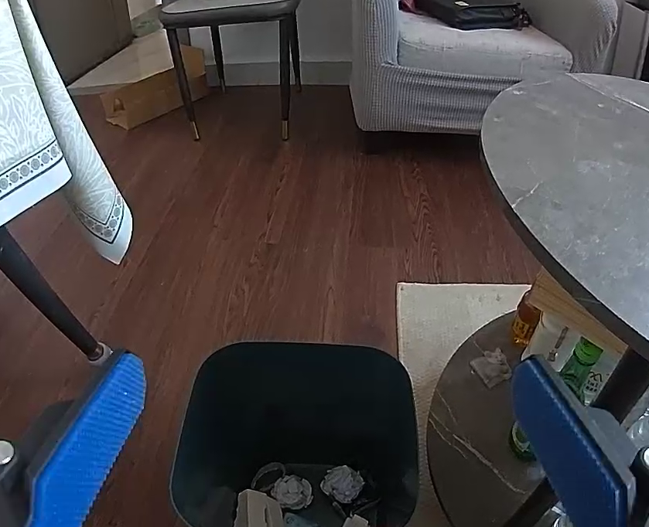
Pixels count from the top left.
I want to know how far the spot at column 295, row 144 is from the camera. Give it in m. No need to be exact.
Roughly 1.40 meters.
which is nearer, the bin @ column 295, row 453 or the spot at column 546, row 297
It looks like the spot at column 546, row 297 is nearer.
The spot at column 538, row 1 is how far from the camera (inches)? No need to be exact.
The depth is 45 inches.
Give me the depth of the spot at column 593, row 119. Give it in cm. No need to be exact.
I'd estimate 37 centimeters.
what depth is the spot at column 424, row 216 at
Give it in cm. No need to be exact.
The camera is 111 centimeters from the spot at column 424, row 216.
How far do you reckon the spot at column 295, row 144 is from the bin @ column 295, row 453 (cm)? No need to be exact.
About 99 centimeters, straight-line.
